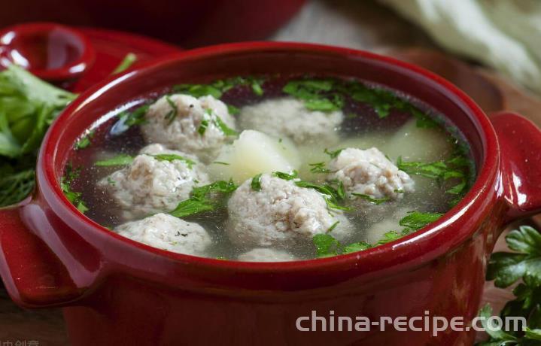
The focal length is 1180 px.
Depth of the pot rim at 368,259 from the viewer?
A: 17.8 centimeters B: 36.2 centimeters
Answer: B
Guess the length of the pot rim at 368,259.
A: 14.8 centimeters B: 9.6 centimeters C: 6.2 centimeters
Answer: A
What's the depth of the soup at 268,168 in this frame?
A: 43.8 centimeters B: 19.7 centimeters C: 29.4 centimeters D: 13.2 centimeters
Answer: A
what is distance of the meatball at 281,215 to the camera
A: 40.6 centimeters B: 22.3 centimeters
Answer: A
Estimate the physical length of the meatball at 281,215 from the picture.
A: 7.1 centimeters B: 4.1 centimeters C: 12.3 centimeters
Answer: B
